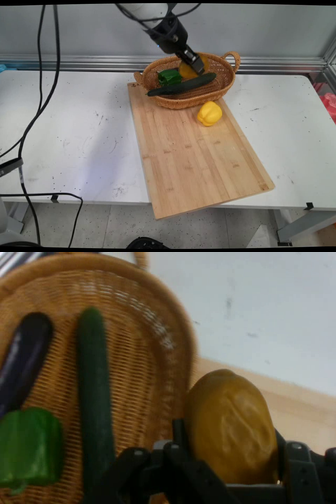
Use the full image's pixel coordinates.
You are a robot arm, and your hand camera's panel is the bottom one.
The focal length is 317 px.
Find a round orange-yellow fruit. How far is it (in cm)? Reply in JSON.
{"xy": [231, 426], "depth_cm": 14.5}
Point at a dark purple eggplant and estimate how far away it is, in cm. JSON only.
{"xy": [23, 359], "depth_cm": 38.1}
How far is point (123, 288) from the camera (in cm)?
43.0
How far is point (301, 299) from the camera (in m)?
0.489
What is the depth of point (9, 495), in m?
0.350
